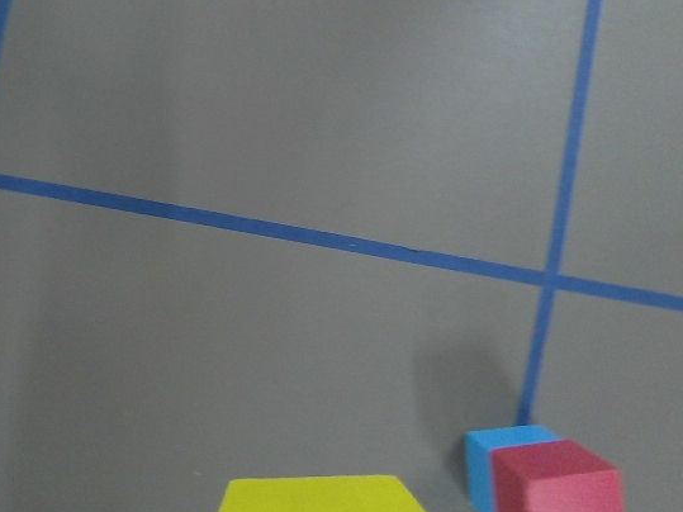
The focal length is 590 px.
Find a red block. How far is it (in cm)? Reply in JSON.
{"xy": [558, 493], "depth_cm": 31.4}
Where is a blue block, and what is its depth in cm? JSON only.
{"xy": [482, 442], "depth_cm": 37.1}
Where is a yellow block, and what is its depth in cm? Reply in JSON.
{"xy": [349, 510], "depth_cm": 15.3}
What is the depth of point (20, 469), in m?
0.38
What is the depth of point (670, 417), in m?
0.40
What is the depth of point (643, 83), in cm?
40.3
